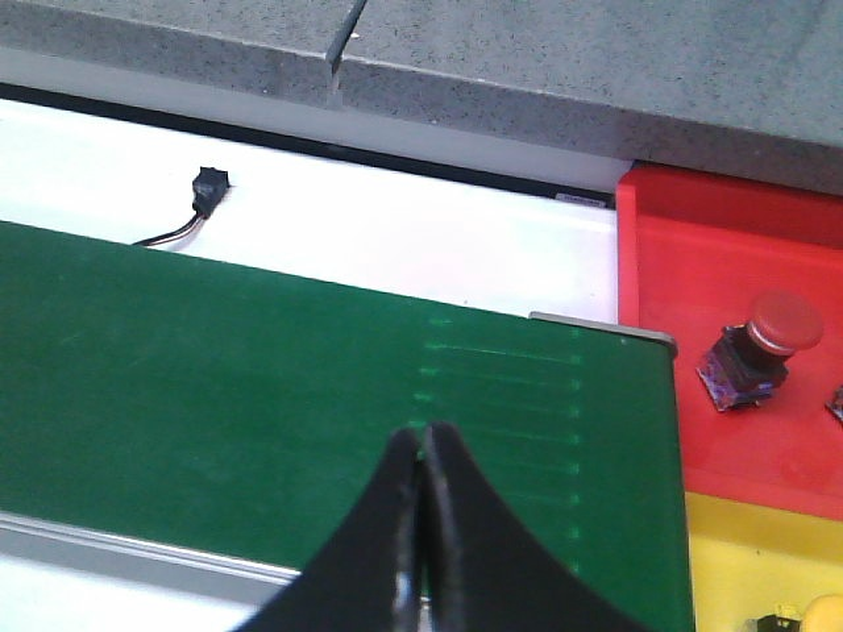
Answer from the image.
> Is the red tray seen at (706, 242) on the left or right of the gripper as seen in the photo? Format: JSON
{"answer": "right"}
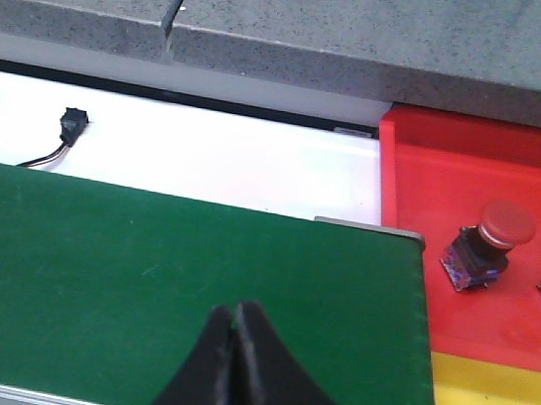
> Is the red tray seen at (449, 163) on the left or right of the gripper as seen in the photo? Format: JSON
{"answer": "right"}
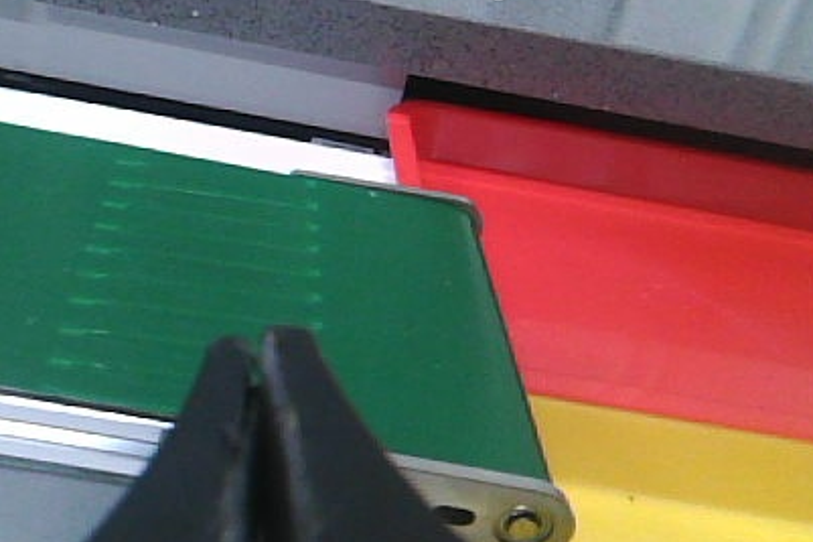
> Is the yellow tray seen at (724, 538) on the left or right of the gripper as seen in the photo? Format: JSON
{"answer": "right"}
